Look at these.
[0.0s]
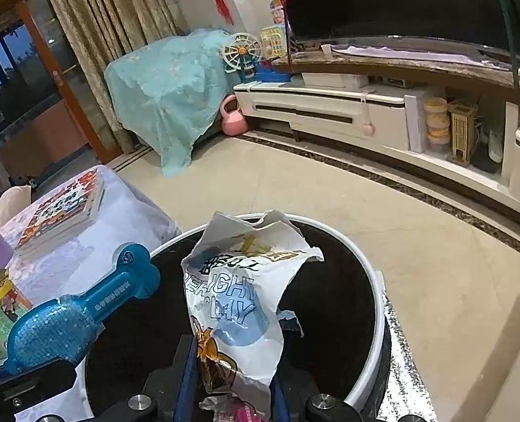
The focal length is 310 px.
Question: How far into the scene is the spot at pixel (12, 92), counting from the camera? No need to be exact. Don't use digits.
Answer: Nine feet

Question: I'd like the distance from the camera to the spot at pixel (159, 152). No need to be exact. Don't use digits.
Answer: Six feet

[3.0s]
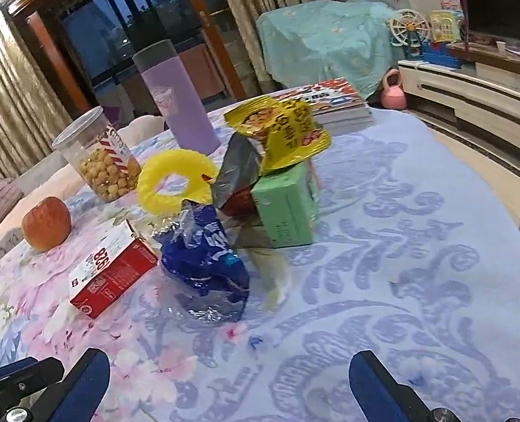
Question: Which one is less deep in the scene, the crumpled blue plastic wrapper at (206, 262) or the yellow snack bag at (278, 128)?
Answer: The crumpled blue plastic wrapper

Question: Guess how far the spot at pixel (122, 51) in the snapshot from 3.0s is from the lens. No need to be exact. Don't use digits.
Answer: Eleven feet

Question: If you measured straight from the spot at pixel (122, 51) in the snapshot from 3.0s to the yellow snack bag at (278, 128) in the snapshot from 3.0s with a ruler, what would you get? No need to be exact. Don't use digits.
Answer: Thirteen feet

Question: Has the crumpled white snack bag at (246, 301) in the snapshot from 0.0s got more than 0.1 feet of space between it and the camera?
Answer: Yes

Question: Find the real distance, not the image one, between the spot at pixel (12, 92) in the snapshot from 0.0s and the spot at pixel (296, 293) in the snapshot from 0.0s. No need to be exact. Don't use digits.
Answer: Fourteen feet

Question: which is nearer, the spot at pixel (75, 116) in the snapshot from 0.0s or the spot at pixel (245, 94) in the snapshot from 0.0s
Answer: The spot at pixel (245, 94) in the snapshot from 0.0s

